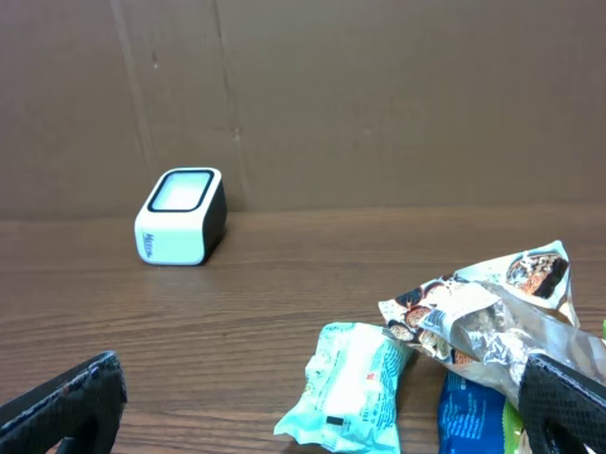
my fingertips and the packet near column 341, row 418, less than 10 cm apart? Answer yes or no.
no
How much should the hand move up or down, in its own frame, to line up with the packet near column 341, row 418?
down 14.3 cm
